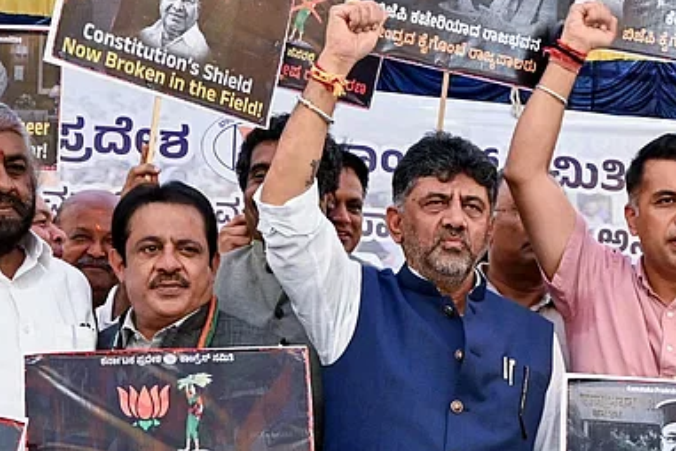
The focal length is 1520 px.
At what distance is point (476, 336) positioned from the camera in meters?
3.71

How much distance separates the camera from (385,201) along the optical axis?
8.53 meters

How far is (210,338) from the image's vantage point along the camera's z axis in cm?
354

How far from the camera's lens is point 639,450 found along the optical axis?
359 centimetres

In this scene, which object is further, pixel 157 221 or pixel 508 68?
pixel 508 68

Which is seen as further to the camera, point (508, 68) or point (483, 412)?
point (508, 68)

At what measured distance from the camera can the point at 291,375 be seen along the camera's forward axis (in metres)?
3.34

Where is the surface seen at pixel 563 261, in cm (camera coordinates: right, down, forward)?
(59, 10, 396)

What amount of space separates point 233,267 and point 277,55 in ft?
2.00

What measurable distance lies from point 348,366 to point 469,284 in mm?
405

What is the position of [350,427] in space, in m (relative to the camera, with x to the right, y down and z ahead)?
(0.03, 0.48, 3.59)

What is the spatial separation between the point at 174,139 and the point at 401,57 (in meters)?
4.36

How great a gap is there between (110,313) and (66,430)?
123 cm

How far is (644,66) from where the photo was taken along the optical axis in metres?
10.1

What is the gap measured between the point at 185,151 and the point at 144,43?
4429 mm

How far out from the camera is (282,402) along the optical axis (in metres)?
3.33

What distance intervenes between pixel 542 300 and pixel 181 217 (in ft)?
4.38

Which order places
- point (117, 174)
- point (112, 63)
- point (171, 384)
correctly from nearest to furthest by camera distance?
point (171, 384), point (112, 63), point (117, 174)

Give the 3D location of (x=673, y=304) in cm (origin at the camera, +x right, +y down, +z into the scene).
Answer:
(87, 21, 393)

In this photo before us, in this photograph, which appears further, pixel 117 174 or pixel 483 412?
pixel 117 174

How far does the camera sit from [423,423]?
11.8 feet

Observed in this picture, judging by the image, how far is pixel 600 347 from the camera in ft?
12.8

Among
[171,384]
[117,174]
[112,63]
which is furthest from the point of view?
[117,174]
